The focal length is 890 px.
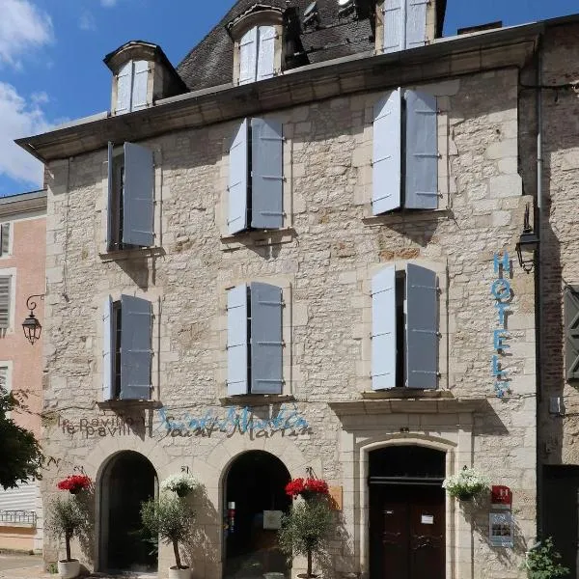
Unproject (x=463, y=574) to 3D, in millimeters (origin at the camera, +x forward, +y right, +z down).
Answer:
(11398, 2222, 3638)

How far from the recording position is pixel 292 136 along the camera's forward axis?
43.7 ft

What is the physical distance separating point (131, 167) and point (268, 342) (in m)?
3.70

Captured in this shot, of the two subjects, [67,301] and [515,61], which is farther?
[67,301]

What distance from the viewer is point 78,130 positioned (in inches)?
589

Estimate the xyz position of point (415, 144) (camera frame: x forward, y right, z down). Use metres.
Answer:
(12.30, 1.73, -2.00)

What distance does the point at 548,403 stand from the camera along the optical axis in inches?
452

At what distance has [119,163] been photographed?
14812 millimetres

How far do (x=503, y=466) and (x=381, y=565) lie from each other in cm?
224

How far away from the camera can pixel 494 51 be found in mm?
12031

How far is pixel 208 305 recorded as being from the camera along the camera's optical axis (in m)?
13.6

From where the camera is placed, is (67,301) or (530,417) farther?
(67,301)

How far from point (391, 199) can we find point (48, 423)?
688 cm

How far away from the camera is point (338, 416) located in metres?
12.4

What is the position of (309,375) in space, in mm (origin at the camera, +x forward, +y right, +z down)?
(12664, 280, 1224)

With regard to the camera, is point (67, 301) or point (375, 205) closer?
point (375, 205)

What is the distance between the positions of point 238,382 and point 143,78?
5403 mm

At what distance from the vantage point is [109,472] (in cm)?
1428

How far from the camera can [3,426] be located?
10711mm

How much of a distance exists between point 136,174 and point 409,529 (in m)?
6.81

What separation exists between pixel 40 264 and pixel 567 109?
10.8m
